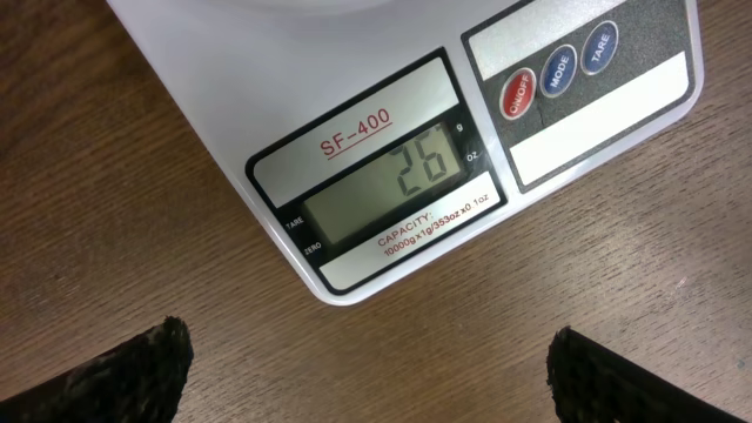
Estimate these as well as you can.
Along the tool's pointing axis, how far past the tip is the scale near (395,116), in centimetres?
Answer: About 4.4 cm.
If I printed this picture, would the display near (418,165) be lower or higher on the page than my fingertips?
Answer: In the picture, the display near (418,165) appears higher than the fingertips.
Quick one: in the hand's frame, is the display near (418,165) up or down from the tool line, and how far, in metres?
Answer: Go 0.032 m up.
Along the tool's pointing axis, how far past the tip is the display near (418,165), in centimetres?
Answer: About 4.4 cm.
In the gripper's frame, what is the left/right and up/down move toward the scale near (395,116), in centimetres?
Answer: Move 0.6 cm right and 4.7 cm up.
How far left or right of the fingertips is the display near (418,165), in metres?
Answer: It comes to 0.014 m right.
